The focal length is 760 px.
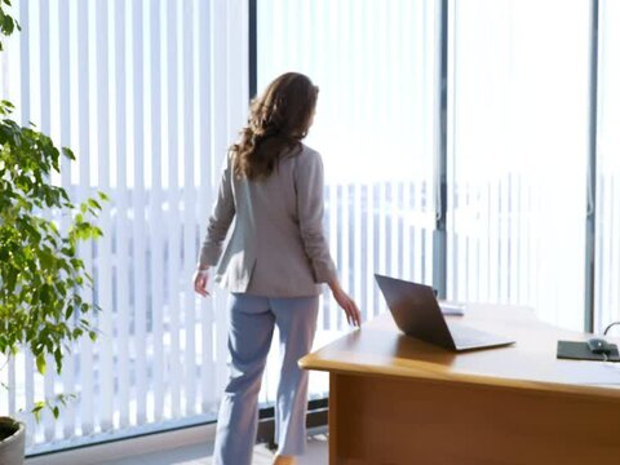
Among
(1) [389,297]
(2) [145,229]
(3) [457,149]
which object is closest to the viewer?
(1) [389,297]

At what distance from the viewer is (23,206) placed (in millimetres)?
2485

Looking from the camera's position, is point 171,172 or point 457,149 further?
point 457,149

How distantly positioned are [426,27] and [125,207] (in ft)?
6.06

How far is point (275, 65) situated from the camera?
370 centimetres

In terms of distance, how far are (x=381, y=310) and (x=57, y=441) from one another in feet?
5.55

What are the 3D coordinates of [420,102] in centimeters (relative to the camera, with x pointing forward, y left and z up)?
(405, -59, 69)

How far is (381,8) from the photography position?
3.92 meters

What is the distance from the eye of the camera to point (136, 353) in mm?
3474

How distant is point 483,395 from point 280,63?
2098 millimetres

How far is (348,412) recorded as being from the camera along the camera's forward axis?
2.29 meters

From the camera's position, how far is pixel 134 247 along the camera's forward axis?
3438 mm

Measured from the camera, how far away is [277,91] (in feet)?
9.22

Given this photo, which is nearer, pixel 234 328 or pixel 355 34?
pixel 234 328

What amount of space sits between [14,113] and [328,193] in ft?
4.91

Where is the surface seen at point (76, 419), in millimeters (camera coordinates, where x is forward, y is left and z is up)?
(3388, 1016, -815)

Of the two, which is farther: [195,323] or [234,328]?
[195,323]

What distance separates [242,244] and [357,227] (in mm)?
1160

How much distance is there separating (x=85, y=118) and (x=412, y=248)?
71.1 inches

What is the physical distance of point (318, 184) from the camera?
284 cm

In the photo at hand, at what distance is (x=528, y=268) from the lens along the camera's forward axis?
14.7 feet

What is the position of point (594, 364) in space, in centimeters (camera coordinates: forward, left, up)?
(212, -81, -38)

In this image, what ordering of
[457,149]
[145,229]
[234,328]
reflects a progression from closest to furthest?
[234,328]
[145,229]
[457,149]
